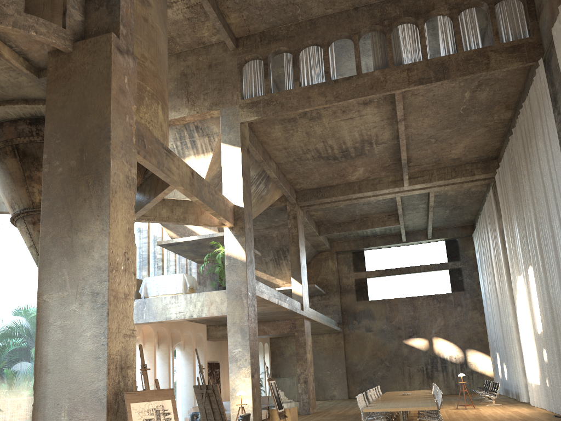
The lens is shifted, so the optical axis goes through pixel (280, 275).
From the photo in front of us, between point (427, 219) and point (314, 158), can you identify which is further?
point (427, 219)

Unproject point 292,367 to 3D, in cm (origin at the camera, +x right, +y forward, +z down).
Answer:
(74, 2888, 551)

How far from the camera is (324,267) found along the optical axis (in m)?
29.4

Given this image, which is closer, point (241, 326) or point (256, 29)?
point (241, 326)

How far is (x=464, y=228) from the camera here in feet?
90.4

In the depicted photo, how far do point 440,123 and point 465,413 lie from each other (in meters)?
9.67

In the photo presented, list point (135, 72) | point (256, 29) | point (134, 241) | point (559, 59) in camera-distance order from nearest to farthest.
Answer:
point (134, 241)
point (135, 72)
point (559, 59)
point (256, 29)

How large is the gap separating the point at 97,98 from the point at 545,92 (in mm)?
10378

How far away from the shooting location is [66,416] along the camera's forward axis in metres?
5.88

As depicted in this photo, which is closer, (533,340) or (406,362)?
(533,340)

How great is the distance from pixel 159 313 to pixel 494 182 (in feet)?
46.4

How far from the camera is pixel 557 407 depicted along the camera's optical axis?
44.5 feet

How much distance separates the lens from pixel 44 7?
8.57 metres

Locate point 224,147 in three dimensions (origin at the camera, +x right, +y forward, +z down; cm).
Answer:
(-160, 1386, -368)

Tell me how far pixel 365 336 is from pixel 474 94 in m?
16.7

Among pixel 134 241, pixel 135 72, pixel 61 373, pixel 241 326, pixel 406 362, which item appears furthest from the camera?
pixel 406 362

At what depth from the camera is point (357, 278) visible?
29.1 meters

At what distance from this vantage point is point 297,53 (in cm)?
1385

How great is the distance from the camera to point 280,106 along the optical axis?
13586mm

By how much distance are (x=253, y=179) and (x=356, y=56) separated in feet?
20.3

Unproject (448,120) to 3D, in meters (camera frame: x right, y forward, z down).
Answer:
(5.45, 15.61, -5.02)

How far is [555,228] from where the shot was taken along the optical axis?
12.0m

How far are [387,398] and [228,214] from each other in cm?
709
